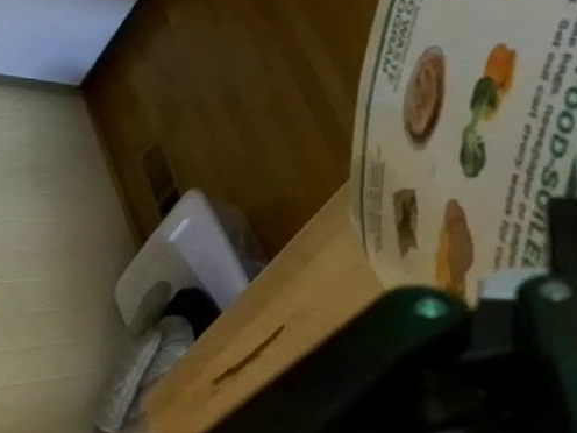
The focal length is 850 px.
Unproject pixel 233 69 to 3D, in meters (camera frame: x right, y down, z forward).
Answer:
(-0.141, -0.391, 2.309)

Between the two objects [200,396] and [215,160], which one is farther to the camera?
[215,160]

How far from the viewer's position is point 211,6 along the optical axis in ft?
7.867

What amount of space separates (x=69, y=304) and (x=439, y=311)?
7.547ft

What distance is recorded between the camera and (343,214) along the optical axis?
509 mm

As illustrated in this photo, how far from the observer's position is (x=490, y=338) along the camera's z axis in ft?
0.400

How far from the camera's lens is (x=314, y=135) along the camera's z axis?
2047 mm

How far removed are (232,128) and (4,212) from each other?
2.133 feet

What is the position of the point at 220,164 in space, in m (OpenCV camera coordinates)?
(-0.173, -0.139, 2.339)

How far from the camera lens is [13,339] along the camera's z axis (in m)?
2.190

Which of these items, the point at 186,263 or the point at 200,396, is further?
the point at 186,263

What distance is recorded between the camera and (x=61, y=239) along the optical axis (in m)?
2.492

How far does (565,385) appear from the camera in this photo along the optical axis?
9.4cm

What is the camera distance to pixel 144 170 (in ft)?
8.628

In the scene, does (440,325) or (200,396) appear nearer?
(440,325)

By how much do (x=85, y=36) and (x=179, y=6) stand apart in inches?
16.71

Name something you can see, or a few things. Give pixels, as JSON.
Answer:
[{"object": "label", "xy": [485, 44]}]

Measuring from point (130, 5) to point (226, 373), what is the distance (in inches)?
90.87
